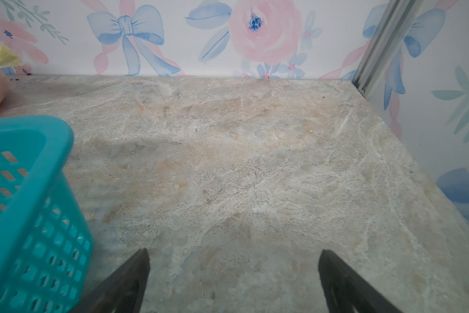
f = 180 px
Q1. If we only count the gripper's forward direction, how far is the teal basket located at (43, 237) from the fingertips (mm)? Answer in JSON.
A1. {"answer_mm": 12}

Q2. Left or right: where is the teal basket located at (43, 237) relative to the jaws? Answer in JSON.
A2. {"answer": "left"}

